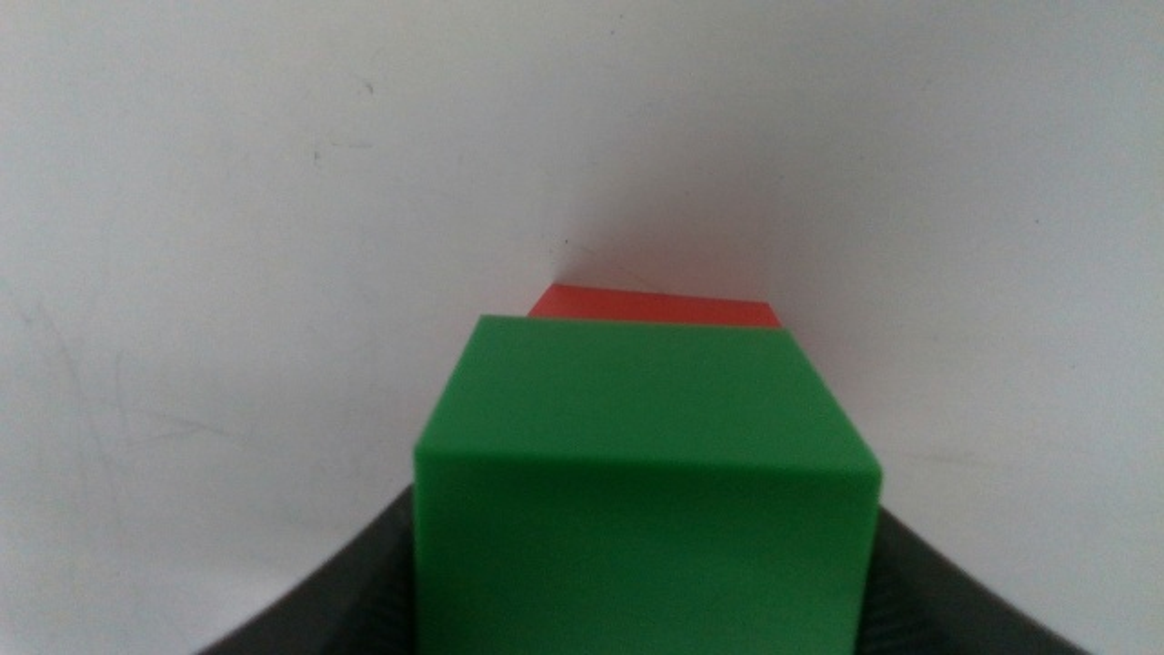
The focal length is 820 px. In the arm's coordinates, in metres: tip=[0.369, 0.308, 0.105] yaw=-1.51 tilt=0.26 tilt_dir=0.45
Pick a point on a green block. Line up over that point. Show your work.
Green block: at (646, 492)
Spot straight below the gripper: (620, 553)
Error right in the picture: about 0.004 m
Error up in the picture: about 0.018 m
Picture right, in the arm's axes = (cos(yaw), sin(yaw)) = (cos(-1.51), sin(-1.51)) = (0.061, -0.998)
Picture up, in the arm's axes = (-sin(yaw), cos(yaw)) = (0.998, 0.061)
Move = error right * picture right + error up * picture up = 0.004 * (0.061, -0.998) + 0.018 * (0.998, 0.061) = (0.018, -0.003) m
Goal = tip + move = (0.369, 0.308) + (0.018, -0.003) = (0.387, 0.305) m
Length of the move = sqrt(0.018^2 + (-0.003)^2) = 0.018 m
Lined up before moving (within 0.02 m)? 0.018 < 0.02, so yes
